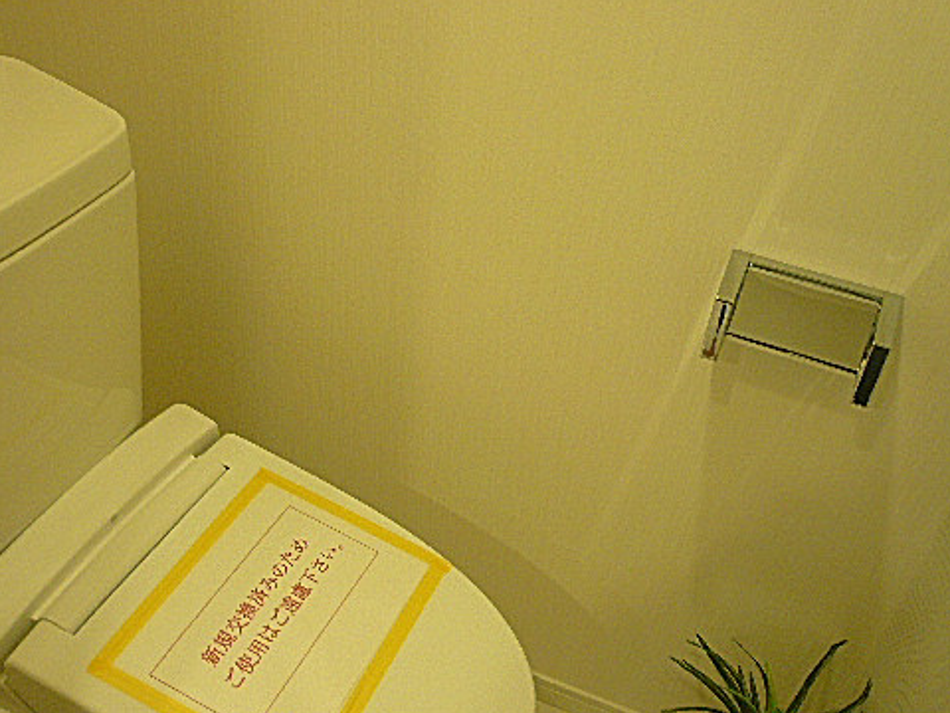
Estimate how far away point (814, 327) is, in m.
0.940
